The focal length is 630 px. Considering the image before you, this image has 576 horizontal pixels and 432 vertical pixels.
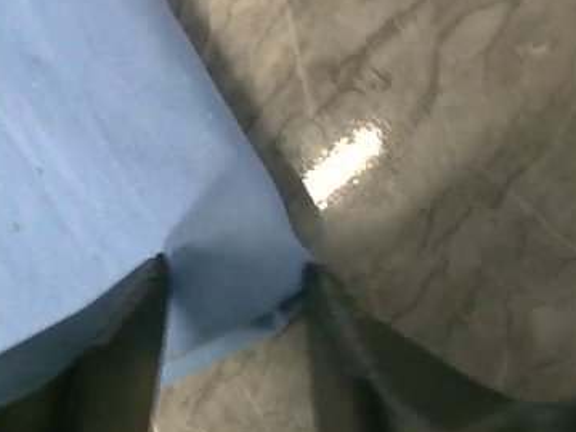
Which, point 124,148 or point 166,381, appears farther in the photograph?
point 166,381

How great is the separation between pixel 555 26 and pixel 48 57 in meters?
0.12

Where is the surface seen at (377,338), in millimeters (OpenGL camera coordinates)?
(14, -19, -97)

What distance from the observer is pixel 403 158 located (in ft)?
0.47

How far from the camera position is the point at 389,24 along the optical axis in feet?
0.46

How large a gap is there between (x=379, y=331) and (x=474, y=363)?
2.06 inches

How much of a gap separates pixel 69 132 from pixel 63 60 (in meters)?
0.02

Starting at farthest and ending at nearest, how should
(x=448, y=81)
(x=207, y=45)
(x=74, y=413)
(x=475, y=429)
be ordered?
(x=207, y=45)
(x=448, y=81)
(x=74, y=413)
(x=475, y=429)

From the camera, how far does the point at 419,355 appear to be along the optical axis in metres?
0.09

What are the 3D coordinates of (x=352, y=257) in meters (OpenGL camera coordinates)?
(0.015, -0.010, -0.151)

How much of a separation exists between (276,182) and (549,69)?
66 millimetres

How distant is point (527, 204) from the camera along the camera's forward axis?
0.442 ft

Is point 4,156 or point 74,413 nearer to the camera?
point 74,413

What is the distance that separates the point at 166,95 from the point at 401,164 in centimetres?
5.7

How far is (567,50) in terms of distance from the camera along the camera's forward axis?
0.13 metres

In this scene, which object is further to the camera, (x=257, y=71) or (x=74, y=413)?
(x=257, y=71)

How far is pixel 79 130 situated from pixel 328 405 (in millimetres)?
95

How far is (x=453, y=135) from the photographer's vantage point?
138 mm

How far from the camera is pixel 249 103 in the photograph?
156mm

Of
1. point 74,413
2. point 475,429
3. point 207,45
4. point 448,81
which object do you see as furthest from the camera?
point 207,45

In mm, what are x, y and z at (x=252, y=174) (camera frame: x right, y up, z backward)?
(-8, 10, -145)

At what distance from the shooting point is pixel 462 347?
0.14 m

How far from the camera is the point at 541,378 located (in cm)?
13.8
